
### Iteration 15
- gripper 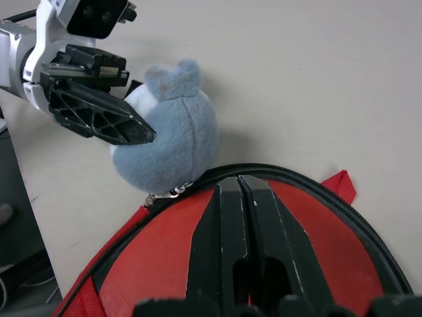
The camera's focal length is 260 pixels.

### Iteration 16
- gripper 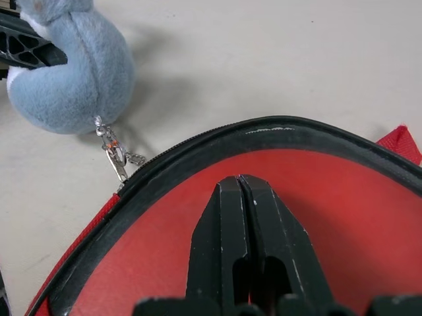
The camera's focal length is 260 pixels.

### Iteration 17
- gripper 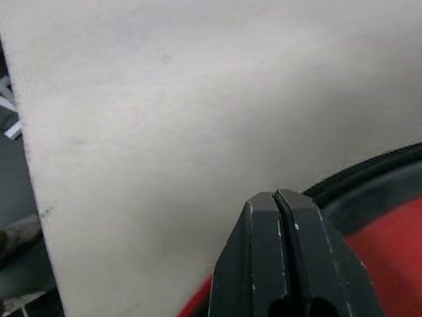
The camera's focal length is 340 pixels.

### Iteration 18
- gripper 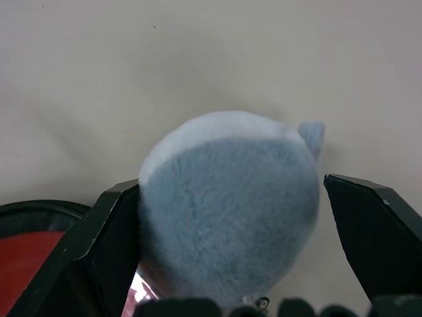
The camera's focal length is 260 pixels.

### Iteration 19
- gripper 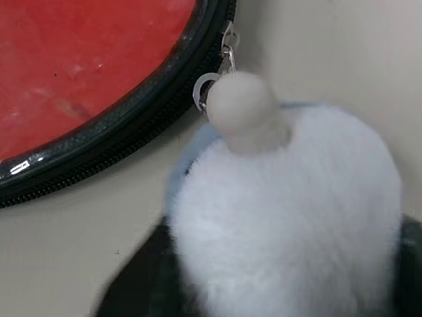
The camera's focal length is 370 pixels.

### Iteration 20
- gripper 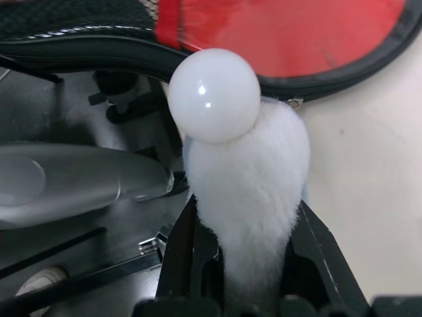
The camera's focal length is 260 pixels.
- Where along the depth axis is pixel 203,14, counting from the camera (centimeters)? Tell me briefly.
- The photo places pixel 203,14 at a depth of 16.0 centimetres.
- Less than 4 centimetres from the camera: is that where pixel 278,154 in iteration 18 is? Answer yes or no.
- no
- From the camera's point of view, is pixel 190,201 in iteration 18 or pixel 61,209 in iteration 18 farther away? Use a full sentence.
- Comparing pixel 190,201 in iteration 18 and pixel 61,209 in iteration 18, the more distant object is pixel 61,209 in iteration 18.
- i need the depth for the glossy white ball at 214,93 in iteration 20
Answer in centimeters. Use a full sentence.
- The photo places the glossy white ball at 214,93 in iteration 20 at a depth of 5.8 centimetres.
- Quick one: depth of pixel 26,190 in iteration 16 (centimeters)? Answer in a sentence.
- The distance from the camera to pixel 26,190 in iteration 16 comes out to 16.6 centimetres.
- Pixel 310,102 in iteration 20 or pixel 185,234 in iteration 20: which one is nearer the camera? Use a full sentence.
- In the depth comparison of pixel 310,102 in iteration 20 and pixel 185,234 in iteration 20, the closer one is pixel 185,234 in iteration 20.
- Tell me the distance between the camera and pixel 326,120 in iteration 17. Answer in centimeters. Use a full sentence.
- From the look of it, pixel 326,120 in iteration 17 is 14.0 centimetres from the camera.
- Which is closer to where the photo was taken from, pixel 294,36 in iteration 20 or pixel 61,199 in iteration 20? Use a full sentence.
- Depth-wise, of pixel 294,36 in iteration 20 and pixel 61,199 in iteration 20, the nearer is pixel 294,36 in iteration 20.
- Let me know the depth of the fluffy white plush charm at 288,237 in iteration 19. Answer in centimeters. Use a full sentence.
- Along the camera's viewing axis, the fluffy white plush charm at 288,237 in iteration 19 is 6.4 centimetres out.
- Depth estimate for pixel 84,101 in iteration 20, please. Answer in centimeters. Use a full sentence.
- Measured from the camera, pixel 84,101 in iteration 20 is 86.7 centimetres away.
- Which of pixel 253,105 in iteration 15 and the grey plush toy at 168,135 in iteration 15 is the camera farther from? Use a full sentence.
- When pixel 253,105 in iteration 15 and the grey plush toy at 168,135 in iteration 15 are compared by camera distance, the farther is pixel 253,105 in iteration 15.
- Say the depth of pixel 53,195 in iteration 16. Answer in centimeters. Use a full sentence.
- The range from the camera to pixel 53,195 in iteration 16 is 16.0 centimetres.
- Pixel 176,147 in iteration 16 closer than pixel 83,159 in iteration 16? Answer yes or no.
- yes
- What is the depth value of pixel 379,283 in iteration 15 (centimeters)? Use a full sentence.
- Pixel 379,283 in iteration 15 has a depth from the camera of 13.3 centimetres.
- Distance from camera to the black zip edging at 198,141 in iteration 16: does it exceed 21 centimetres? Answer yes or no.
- no
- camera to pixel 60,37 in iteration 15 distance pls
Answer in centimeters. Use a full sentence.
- From the look of it, pixel 60,37 in iteration 15 is 18.9 centimetres from the camera.
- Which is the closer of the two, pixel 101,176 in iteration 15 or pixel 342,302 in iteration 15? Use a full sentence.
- When pixel 101,176 in iteration 15 and pixel 342,302 in iteration 15 are compared by distance to the camera, the closer is pixel 342,302 in iteration 15.
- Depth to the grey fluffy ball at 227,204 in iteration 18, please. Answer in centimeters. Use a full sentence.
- The grey fluffy ball at 227,204 in iteration 18 appears at a camera distance of 7.7 centimetres.
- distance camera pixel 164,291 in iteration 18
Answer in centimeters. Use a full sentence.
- The range from the camera to pixel 164,291 in iteration 18 is 8.3 centimetres.
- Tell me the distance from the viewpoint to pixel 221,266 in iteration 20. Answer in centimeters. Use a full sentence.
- The distance between the lens and pixel 221,266 in iteration 20 is 6.3 centimetres.
